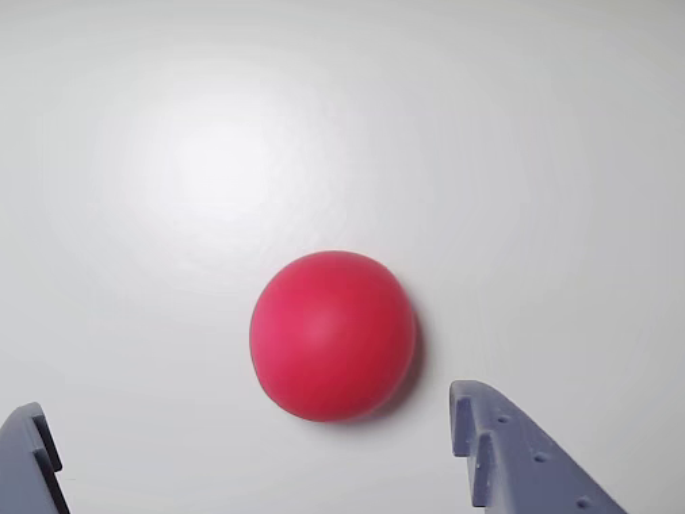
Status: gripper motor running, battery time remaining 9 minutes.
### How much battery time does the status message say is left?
The status message says 9 minutes of battery time remain.

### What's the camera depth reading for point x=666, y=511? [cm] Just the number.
27.6

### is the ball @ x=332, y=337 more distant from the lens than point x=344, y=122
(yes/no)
No.

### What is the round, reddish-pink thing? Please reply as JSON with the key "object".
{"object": "ball"}

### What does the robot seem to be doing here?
Reaching to pick something up

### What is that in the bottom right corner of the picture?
A gripper finger

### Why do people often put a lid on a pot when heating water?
A lid keeps the heat in, so the water boils faster.

